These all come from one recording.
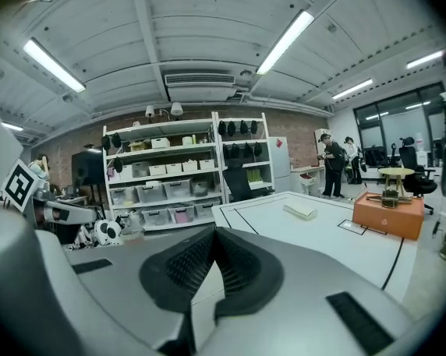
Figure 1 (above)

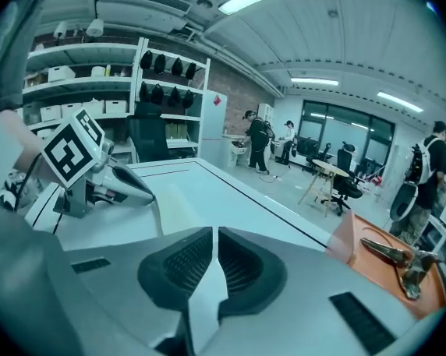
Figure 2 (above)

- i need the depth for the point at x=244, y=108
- 3.15 m
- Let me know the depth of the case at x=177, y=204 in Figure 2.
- 0.20 m
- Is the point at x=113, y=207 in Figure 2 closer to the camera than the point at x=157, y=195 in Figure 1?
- Yes
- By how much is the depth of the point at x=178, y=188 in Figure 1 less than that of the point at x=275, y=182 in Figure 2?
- 0.63 m
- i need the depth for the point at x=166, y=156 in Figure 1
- 2.33 m
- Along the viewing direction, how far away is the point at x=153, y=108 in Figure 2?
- 0.99 m
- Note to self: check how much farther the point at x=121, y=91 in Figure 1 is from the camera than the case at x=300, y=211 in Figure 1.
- 1.19 m
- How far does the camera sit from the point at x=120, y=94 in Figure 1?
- 1.68 m
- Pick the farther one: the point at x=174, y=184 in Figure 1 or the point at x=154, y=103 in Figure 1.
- The point at x=154, y=103 in Figure 1
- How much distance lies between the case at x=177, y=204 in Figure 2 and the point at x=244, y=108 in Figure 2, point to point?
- 3.71 m
